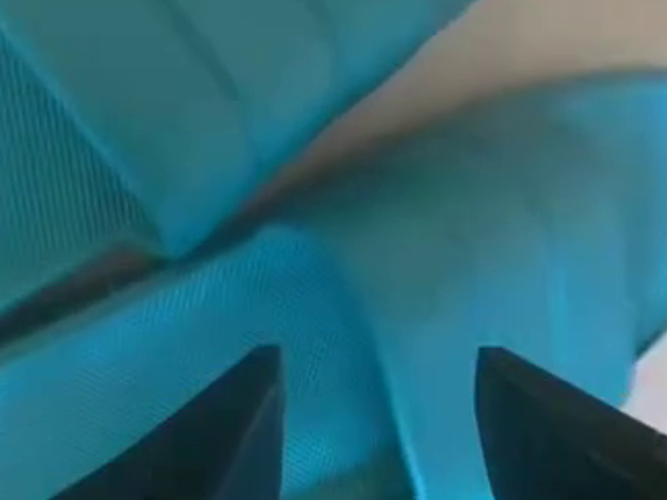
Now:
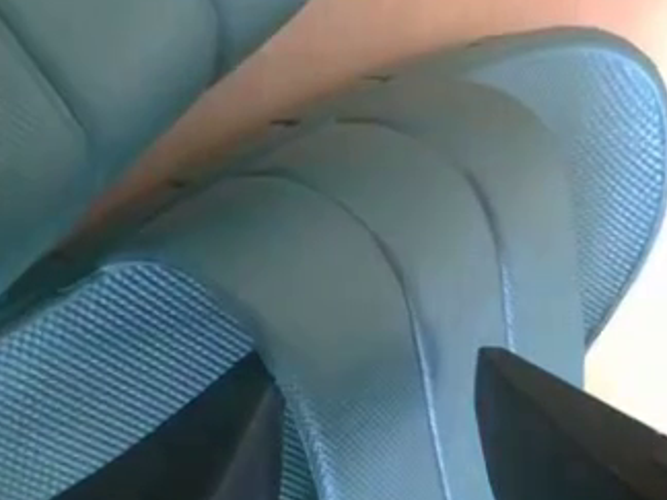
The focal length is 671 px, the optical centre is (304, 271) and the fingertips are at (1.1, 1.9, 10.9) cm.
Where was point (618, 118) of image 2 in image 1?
out of view
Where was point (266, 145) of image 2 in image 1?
[389, 150]
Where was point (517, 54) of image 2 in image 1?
[596, 93]
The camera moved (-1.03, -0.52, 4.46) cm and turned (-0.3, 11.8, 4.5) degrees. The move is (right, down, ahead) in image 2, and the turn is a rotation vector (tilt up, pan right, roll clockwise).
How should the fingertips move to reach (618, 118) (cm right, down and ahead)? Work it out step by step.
Same point in image 1: out of view, so can't triangulate
Estimated depth ≈ 16.4 cm
Right of the camera = (x − centre x) × depth / focal length = (618 − 304) × 16.4 / 671 = 7.7 cm
Down from the camera = (y − centre y) × depth / focal length = (118 − 271) × 16.4 / 671 = -3.7 cm
Offset = (right, down, depth) − fingertips = (7.7, -3.7, 16.4) − (1.1, 1.9, 10.9) = (6.6, -5.6, 5.5) cm
Would the fingertips close on that exact spot? no
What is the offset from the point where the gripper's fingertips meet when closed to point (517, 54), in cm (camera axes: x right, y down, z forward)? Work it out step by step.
Same point in image 1: (596, 93)
Lens distortion: small
With the camera's turn undone = (596, 93) rotated by (0.3, -11.8, -4.5) degrees = (430, 85)
Shift in x = 430 − 517 = -87 px
Pixels from centre = 430 − 304 = 126 px
Depth = (focal length × move right − pixels from centre × move ahead) / shift = (671 × (-1.03) − 126 × 4.46) / (-87) = (-691.13 − 561.96) / (-87) = -1253.09 / (-87) = 14.4 cm
Right of the camera = (x − centre x) × depth / focal length = (517 − 304) × 14.4 / 671 = 4.6 cm
Down from the camera = (y − centre y) × depth / focal length = (54 − 271) × 14.4 / 671 = -4.7 cm
Offset = (right, down, depth) − fingertips = (4.6, -4.7, 14.4) − (1.1, 1.9, 10.9) = (3.5, -6.6, 3.5) cm
Would the fingertips close on that exact spot? no
